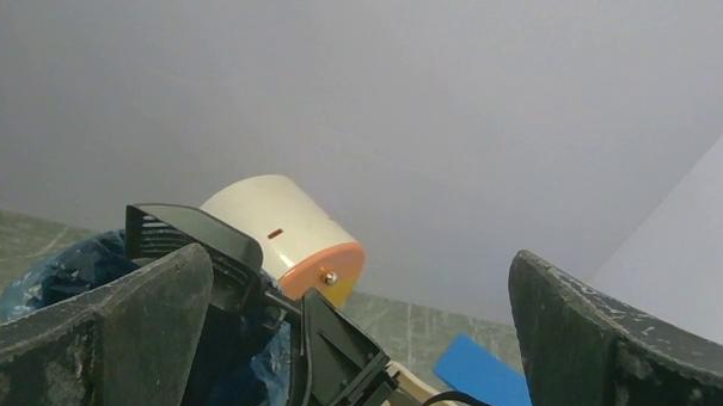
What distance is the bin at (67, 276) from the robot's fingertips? Approximately 40.9 cm.
